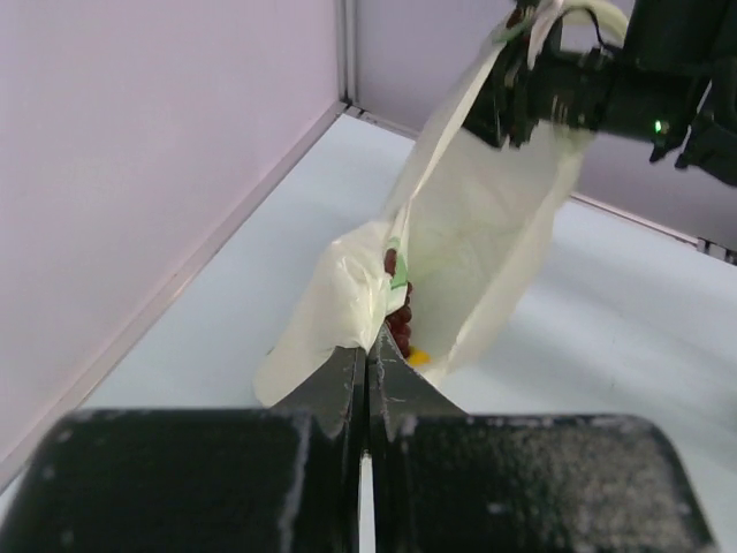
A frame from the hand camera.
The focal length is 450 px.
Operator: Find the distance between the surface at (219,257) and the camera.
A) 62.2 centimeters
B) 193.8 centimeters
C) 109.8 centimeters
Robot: A)
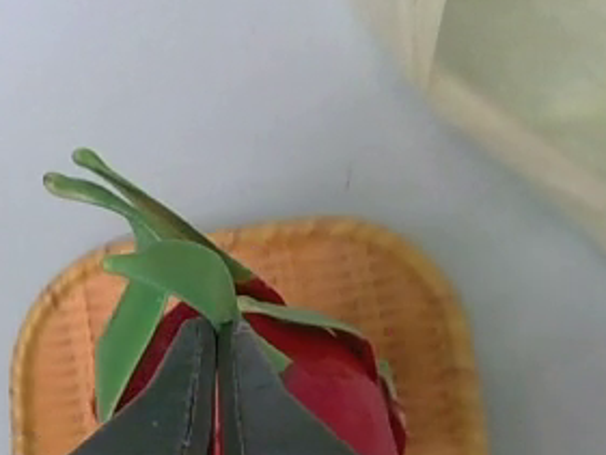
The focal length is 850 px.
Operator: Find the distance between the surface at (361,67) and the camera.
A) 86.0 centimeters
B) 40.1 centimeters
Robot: B)
